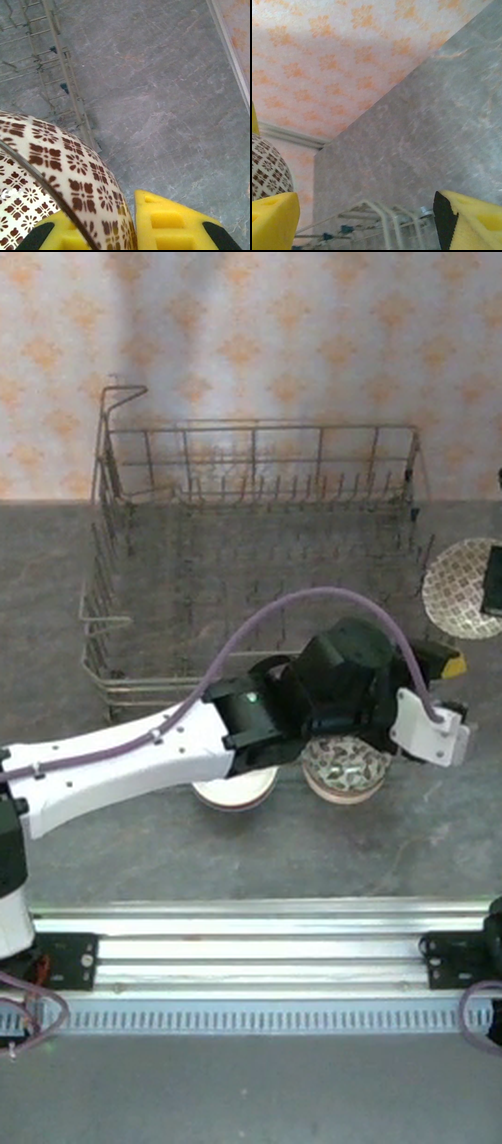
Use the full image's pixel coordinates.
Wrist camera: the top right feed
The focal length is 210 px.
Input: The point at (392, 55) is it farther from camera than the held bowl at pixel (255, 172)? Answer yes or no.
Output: Yes
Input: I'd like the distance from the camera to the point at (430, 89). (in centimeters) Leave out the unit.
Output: 44.7
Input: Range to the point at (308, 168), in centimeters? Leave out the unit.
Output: 72.5
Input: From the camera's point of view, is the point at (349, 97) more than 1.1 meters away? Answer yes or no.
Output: No
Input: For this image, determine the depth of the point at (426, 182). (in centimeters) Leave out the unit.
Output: 38.5
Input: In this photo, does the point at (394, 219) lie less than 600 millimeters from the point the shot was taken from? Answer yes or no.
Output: Yes
